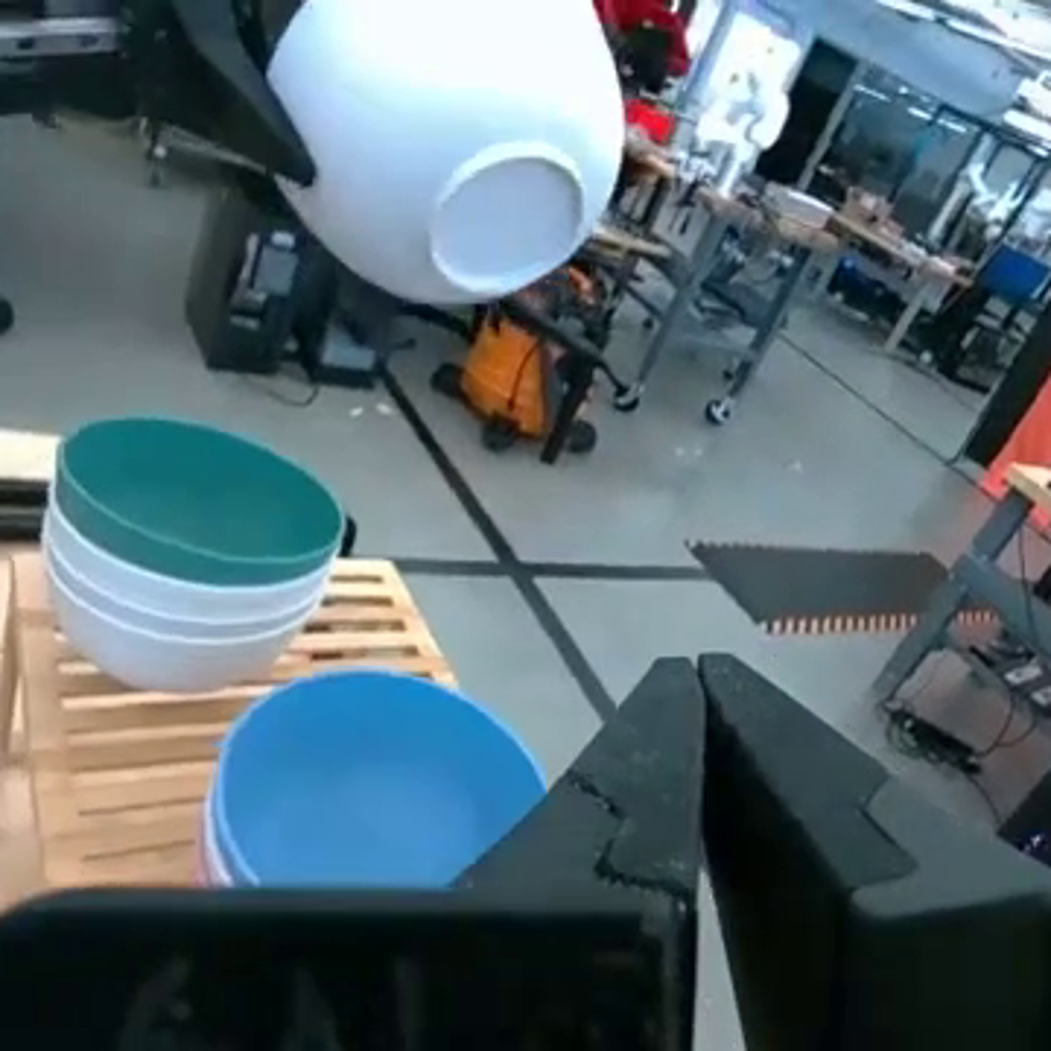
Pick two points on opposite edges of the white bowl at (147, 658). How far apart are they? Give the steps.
Actual size: about 10.6 cm
Edge pixels: (59, 620), (274, 658)
Apparent size = sqrt((274 - 59)^2 + (658 - 620)^2) = 218 px
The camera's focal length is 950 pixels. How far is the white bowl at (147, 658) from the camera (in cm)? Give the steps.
Distance from the camera = focal length * actual size / apparent size = 950 * 10.6 / 218 = 46.2 cm
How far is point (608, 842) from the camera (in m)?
0.063
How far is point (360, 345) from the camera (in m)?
3.360
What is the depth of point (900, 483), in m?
4.731
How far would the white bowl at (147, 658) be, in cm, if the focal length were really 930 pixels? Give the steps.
Distance from the camera = focal length * actual size / apparent size = 930 * 10.6 / 218 = 45.2 cm
